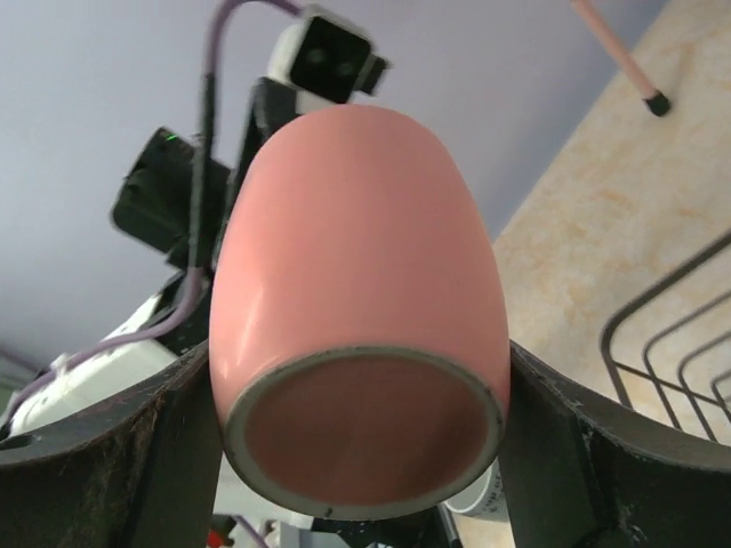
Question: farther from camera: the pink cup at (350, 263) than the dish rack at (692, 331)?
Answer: no

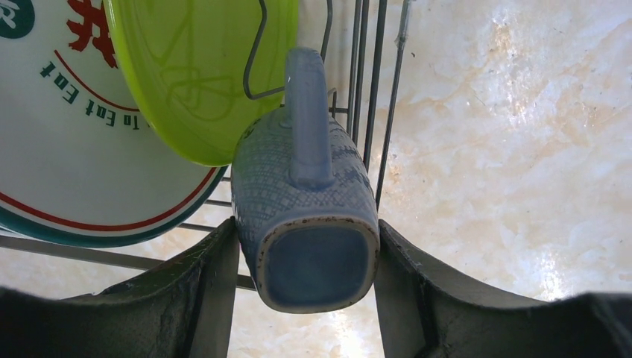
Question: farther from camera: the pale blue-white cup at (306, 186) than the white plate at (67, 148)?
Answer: no

